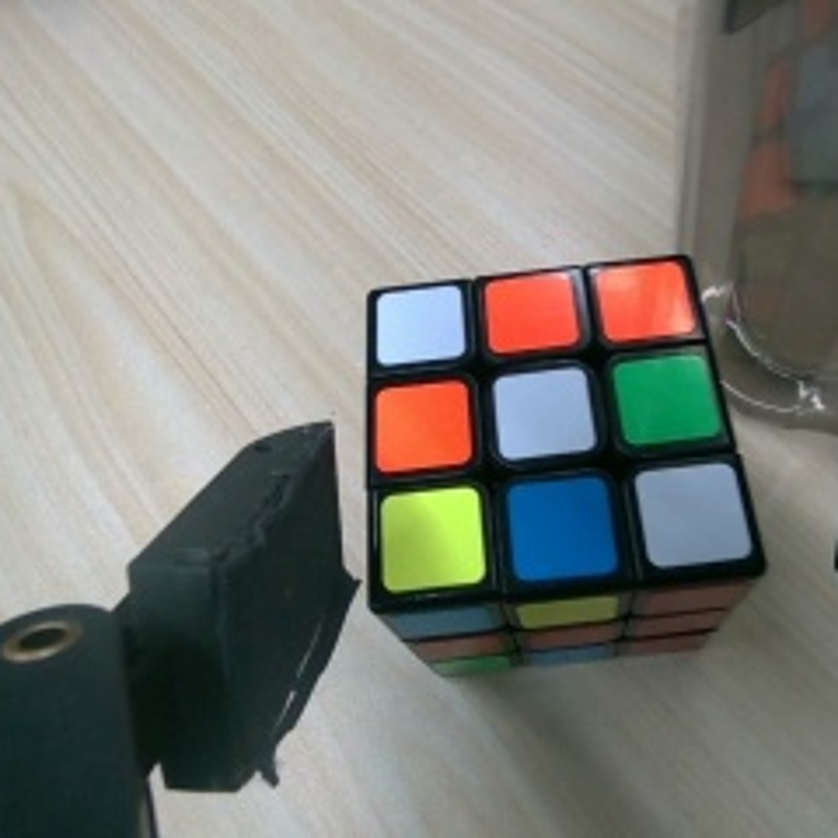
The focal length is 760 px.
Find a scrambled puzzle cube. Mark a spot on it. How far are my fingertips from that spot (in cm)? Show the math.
Where the fingertips would meet: pixel (582, 462), depth ≈ 11.2 cm
Scrambled puzzle cube: pixel (567, 535), depth ≈ 10.8 cm
Forward = object depth - fingertip depth = 10.8 - 11.2 = -0.4 cm
Right of the fingertips ≈ -0.2 cm
Down from the fingertips ≈ 1.0 cm
Straight-line distance = √(forward² + right² + down²) = √((-0.4)² + (-0.2)² + 1.0²) = 1.1 cm
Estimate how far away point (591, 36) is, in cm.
24.2
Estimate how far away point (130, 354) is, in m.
0.196
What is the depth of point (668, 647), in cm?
14.7
